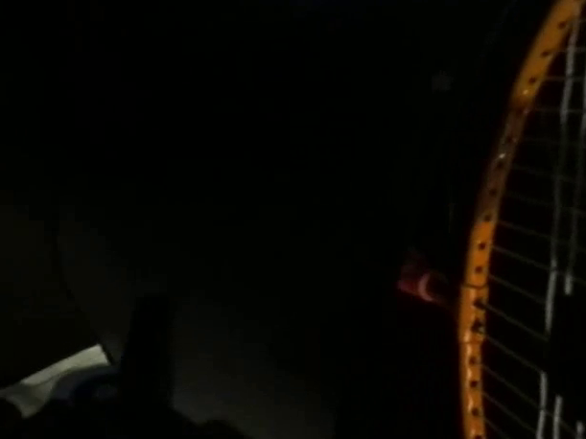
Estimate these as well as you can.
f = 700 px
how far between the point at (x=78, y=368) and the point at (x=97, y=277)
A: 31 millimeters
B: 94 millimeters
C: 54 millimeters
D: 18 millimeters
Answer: B
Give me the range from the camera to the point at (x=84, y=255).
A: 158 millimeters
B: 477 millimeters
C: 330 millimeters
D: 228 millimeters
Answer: C
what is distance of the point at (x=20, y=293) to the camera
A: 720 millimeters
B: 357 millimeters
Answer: B
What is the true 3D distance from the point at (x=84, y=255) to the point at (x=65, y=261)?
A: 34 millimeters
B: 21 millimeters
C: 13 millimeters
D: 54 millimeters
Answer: A
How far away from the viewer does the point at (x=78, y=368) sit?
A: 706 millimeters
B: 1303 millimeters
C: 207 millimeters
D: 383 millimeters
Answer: D
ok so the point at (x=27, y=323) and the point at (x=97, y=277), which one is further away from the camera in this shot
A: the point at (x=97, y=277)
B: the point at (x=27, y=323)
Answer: B
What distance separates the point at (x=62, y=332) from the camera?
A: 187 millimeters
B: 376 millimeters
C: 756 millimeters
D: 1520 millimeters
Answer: B
